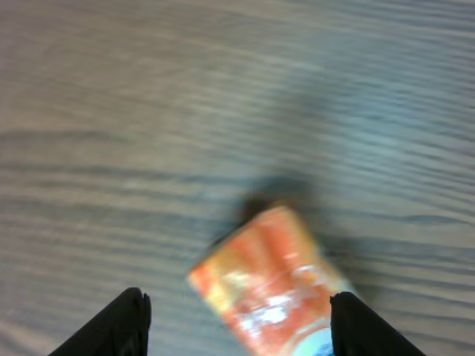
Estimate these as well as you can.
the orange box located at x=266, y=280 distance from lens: 14 cm
